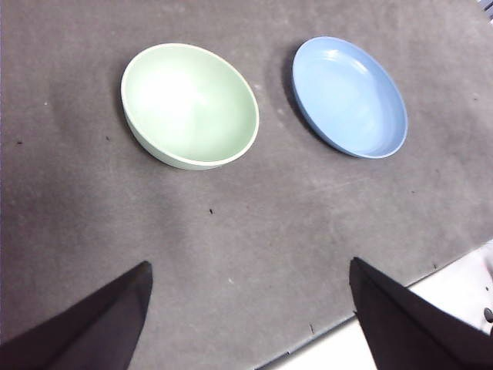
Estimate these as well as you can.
To bring the tool in line with the bowl at x=189, y=105, nudge it left.
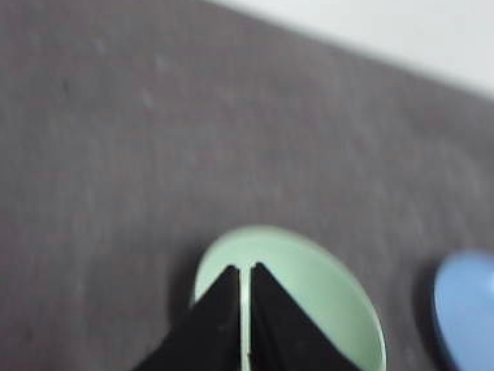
To bring the tool in line with the green bowl at x=336, y=305, nudge it right.
